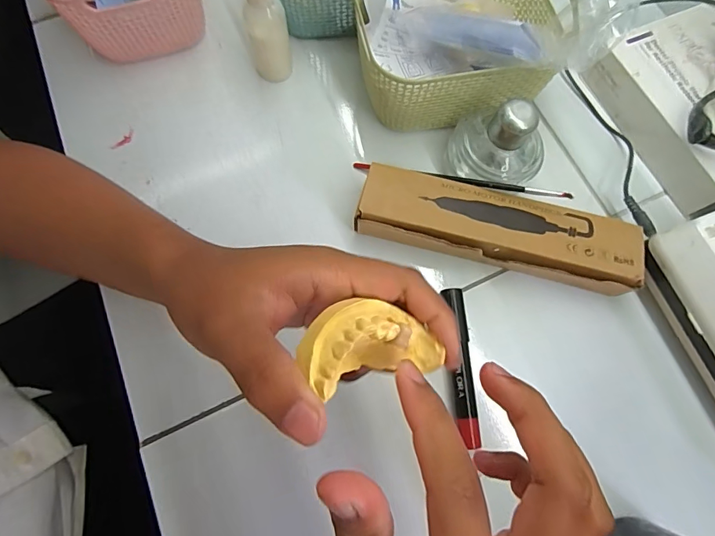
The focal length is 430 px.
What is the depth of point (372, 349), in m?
0.171
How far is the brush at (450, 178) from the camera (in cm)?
34.0
